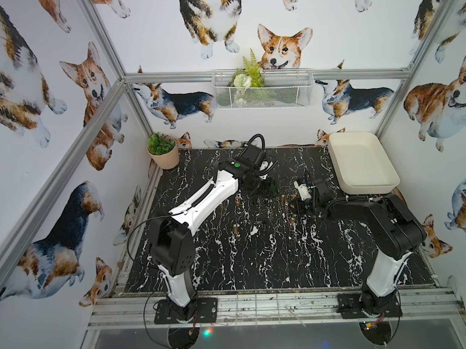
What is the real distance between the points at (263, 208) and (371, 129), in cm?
72.1
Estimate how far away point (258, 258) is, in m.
0.866
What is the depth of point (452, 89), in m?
0.782
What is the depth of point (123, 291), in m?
0.805
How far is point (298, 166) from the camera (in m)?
1.165
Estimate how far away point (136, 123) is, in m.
1.072
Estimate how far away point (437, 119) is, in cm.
85.2
